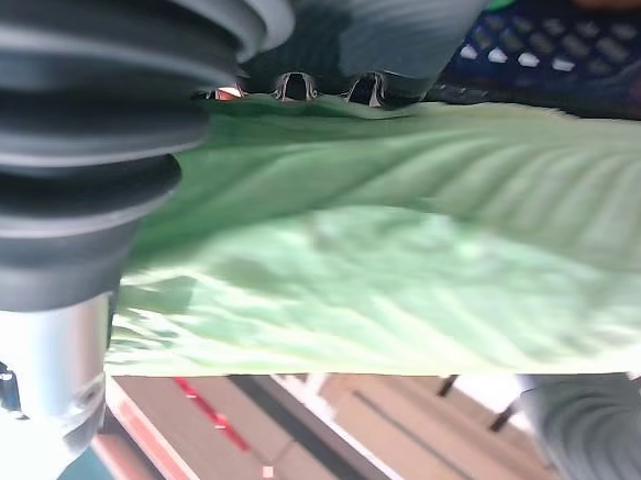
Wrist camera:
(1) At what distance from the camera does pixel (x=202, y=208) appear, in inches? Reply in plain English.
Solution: Its depth is about 3.4 inches.
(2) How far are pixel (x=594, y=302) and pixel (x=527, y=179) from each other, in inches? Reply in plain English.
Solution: Just about 1.6 inches.
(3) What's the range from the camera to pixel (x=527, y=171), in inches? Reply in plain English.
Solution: Around 4.4 inches.
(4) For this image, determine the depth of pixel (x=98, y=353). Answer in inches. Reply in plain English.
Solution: Maybe 2.5 inches.
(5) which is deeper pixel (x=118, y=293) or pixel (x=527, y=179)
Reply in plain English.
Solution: Pixel (x=527, y=179) is further away.
